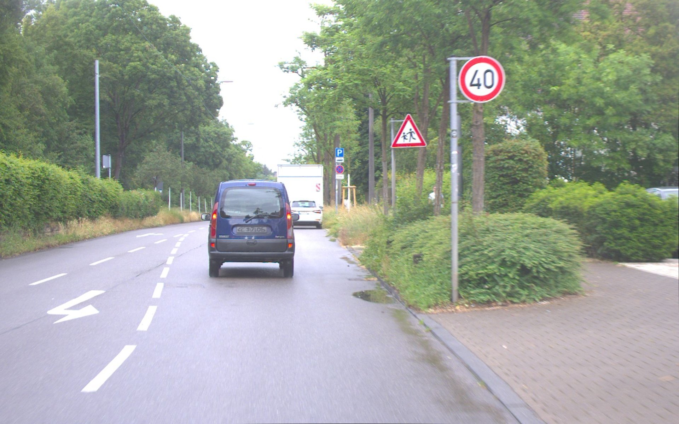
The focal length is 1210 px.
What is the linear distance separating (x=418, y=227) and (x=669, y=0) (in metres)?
20.5

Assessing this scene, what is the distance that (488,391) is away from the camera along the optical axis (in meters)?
9.37

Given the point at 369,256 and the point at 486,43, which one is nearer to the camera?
the point at 486,43

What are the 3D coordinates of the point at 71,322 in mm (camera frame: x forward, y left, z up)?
(14438, 3163, -1359)

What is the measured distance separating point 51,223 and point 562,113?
1651 cm

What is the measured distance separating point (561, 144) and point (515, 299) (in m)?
24.7

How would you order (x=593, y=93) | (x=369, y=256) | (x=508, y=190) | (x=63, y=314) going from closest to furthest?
1. (x=63, y=314)
2. (x=369, y=256)
3. (x=508, y=190)
4. (x=593, y=93)

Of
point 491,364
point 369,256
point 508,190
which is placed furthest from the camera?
point 508,190

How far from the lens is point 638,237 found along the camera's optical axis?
22.0 m

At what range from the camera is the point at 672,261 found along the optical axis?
72.5ft

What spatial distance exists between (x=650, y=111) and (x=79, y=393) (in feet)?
107

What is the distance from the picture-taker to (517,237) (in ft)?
52.7

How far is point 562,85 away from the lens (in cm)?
3833

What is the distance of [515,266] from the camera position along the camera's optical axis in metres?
15.6

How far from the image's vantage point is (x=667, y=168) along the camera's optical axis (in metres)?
38.6

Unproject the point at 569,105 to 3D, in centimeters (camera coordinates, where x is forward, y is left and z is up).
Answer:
(3934, -754, 330)

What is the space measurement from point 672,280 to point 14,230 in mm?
20717

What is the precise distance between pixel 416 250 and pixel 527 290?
19.2 ft

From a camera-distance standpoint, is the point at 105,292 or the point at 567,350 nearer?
the point at 567,350

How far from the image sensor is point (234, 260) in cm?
2233

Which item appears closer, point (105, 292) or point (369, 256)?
point (105, 292)

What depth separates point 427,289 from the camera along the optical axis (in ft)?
54.0

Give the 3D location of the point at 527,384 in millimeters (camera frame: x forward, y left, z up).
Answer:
(9397, -1473, -1367)
